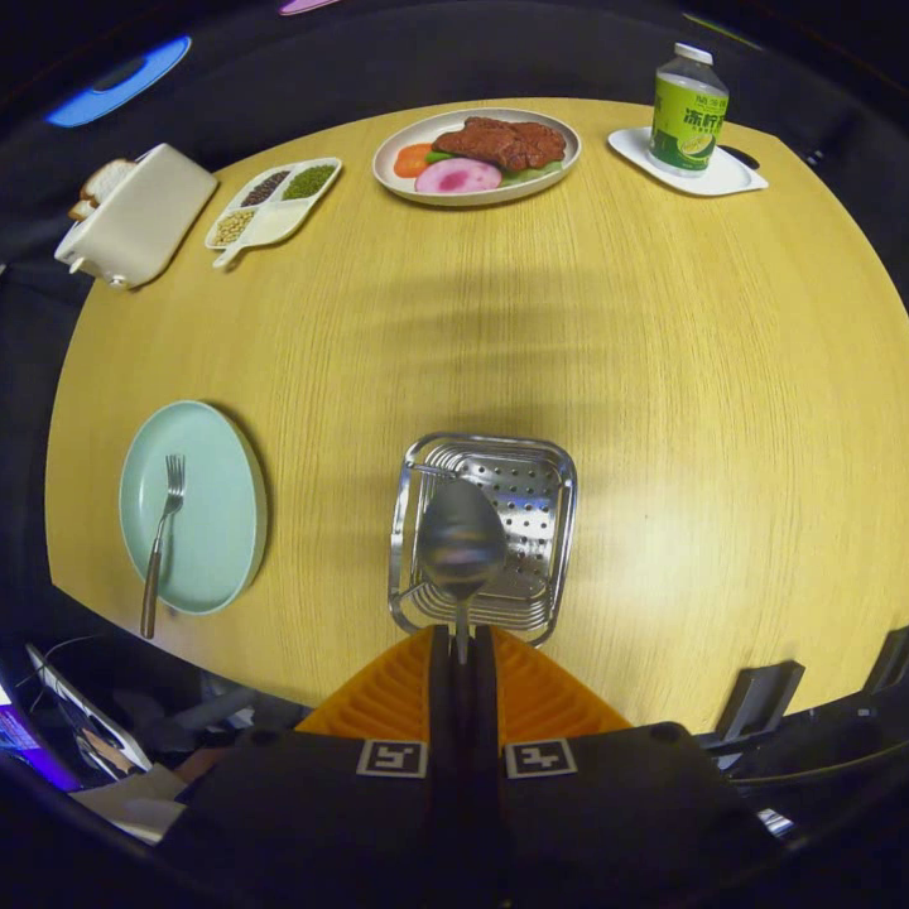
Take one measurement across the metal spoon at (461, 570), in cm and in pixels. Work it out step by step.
True size ≈ 2.8 cm
Edges: (432, 582), (505, 553)
Size in the image = √((505 - 432)² + (582 - 553)²) = 79 px
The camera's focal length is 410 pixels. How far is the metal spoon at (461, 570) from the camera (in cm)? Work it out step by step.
Depth = focal length · true size / size in the image = 410 · 2.8 / 79 = 14.5 cm
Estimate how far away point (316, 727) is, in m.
0.07
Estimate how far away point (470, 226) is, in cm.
29.2
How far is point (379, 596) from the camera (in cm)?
27.7
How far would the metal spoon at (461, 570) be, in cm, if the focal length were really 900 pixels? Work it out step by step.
Depth = focal length · true size / size in the image = 900 · 2.8 / 79 = 31.9 cm
